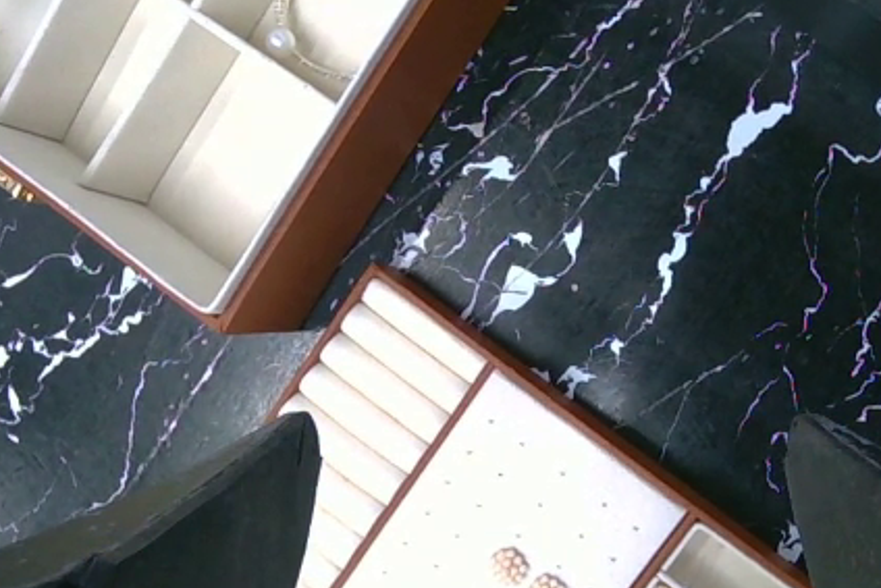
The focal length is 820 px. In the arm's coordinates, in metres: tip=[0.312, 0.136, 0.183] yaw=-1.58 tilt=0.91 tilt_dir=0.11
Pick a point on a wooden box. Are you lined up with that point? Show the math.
Wooden box: pixel (470, 480)
Spot straight below the gripper: (623, 387)
Error right in the image ~ -0.057 m
Error up in the image ~ -0.035 m
Image right, in the arm's axes = (cos(yaw), sin(yaw)) = (cos(-1.58), sin(-1.58)) = (-0.009, -1.000)
Image up, in the arm's axes = (-sin(yaw), cos(yaw)) = (1.000, -0.009)
Move = error right * image right + error up * image up = -0.057 * (-0.009, -1.000) + (-0.035) * (1.000, -0.009) = (-0.034, 0.057) m
New position = tip + move = (0.312, 0.136) + (-0.034, 0.057) = (0.278, 0.193) m
Distance to move = sqrt((-0.034)**2 + 0.057**2) = 0.066 m
Lined up (within 0.02 m)? 0.066 >= 0.02, so no
